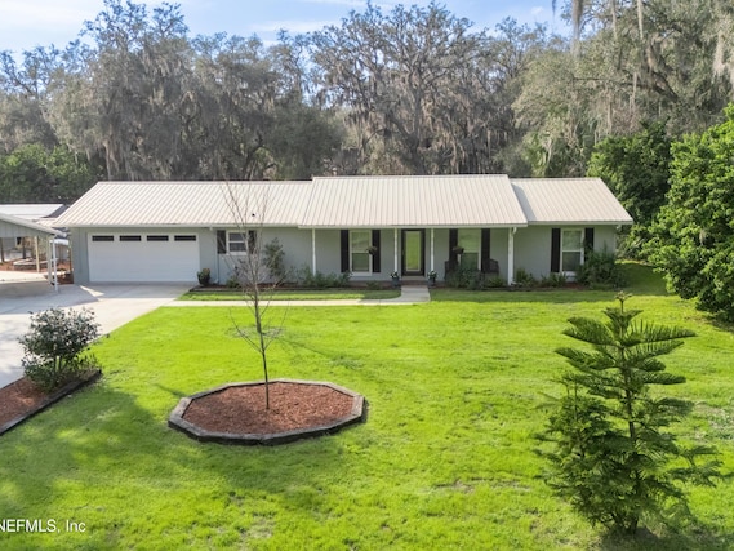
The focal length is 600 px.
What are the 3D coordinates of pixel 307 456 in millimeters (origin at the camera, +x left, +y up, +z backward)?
(599, -1820, -6029)

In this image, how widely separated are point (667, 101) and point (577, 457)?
19.3 meters

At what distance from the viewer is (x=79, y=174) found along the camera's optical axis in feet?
113

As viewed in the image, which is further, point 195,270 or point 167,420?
point 195,270

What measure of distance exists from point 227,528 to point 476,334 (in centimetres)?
747

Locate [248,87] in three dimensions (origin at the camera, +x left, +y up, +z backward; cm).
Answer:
(633, 1004, -3181)

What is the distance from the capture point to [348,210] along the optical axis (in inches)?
711

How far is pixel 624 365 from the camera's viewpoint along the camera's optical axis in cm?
422

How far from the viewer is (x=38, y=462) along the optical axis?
19.5ft

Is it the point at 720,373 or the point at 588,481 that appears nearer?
the point at 588,481

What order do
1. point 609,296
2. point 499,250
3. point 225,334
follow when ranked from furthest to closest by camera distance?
point 499,250 > point 609,296 > point 225,334

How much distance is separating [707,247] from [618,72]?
9.48 m

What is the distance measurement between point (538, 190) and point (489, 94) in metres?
13.8

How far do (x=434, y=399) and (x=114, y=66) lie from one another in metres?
27.8

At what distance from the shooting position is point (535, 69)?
22432 millimetres

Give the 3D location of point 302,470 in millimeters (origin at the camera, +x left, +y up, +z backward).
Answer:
(618, -1866, -5728)

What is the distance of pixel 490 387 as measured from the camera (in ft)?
26.9

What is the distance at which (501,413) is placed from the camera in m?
7.24

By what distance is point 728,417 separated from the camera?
7107 millimetres

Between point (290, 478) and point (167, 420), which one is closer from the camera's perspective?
point (290, 478)

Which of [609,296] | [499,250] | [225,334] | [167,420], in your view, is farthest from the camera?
[499,250]

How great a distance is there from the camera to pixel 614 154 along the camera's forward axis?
2077 cm

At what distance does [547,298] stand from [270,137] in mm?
21184
